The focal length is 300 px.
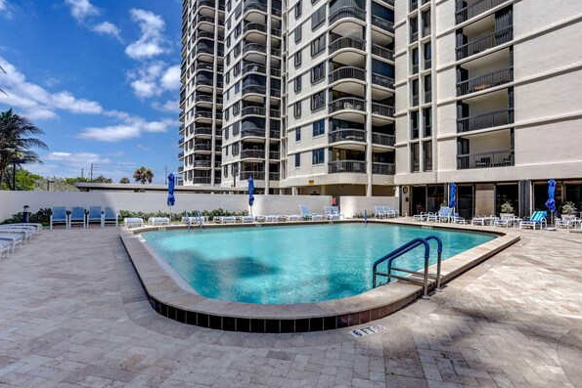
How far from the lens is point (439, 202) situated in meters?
23.3

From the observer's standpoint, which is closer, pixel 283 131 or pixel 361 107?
pixel 361 107

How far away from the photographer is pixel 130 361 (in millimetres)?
3100

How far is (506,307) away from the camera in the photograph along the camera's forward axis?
4779mm

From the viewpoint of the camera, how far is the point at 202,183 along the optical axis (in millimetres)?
44214

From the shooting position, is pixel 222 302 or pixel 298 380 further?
pixel 222 302

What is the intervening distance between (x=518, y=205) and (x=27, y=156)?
44.4 metres

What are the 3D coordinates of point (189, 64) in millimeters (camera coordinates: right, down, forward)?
(-16309, -20650, 48180)

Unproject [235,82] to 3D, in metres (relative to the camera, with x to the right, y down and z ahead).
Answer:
(-6.98, -13.89, 37.58)

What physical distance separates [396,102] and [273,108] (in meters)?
15.3

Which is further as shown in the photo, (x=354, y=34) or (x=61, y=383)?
(x=354, y=34)

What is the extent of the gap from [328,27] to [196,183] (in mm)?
27954

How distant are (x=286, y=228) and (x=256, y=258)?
8072mm

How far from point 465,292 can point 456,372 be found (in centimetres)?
300

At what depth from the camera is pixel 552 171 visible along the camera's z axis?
55.9 feet

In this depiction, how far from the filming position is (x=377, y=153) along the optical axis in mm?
27334

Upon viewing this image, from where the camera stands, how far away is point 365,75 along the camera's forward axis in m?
26.2

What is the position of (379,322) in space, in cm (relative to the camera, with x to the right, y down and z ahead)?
(120, 176, 420)

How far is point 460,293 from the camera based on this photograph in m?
5.47

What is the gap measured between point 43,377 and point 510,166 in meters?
22.9

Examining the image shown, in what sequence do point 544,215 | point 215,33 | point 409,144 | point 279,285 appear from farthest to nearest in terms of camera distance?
1. point 215,33
2. point 409,144
3. point 544,215
4. point 279,285

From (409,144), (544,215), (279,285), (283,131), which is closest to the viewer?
(279,285)

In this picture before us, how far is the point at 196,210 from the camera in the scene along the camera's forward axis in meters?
20.0
